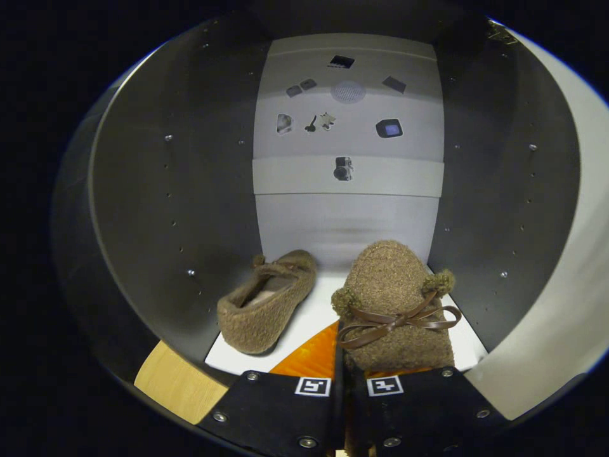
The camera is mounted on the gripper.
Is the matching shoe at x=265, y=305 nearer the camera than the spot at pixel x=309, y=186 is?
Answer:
yep
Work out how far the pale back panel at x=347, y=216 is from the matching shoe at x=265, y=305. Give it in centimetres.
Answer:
23.4
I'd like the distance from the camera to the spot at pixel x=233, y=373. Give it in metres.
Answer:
0.172
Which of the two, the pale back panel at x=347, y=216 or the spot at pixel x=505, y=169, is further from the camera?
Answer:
pale back panel at x=347, y=216
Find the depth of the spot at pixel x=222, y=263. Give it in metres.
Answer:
0.278
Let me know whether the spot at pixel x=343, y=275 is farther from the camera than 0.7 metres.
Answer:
nope
